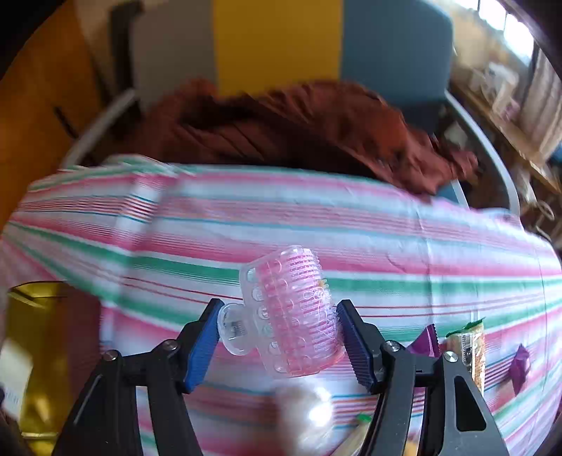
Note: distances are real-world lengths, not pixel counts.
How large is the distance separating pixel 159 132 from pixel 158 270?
28.6cm

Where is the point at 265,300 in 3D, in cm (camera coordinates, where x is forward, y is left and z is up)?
(10.2, 0.7, -2.7)

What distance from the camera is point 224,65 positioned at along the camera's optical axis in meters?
0.492

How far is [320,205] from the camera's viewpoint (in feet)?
0.715

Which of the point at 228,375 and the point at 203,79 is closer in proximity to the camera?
the point at 228,375

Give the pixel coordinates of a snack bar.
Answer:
(471, 347)

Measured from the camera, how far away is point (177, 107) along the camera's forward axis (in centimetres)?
30.8

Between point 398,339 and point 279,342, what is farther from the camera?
point 398,339

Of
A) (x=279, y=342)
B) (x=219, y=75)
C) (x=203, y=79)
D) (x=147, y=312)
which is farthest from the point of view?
(x=219, y=75)

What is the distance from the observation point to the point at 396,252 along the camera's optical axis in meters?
0.194

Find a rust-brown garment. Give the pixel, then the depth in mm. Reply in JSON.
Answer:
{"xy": [299, 119], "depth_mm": 273}

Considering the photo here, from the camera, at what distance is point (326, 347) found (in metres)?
0.092

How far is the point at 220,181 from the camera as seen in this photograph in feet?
0.776

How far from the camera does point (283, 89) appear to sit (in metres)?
0.285

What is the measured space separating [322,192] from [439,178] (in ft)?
0.727

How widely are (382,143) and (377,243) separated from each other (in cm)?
18.3

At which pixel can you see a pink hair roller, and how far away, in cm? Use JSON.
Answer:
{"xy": [299, 309], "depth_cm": 9.6}

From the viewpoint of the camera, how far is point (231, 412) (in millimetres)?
135

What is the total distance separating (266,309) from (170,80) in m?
0.851

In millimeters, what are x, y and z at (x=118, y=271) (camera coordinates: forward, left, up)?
(196, 185, -30)
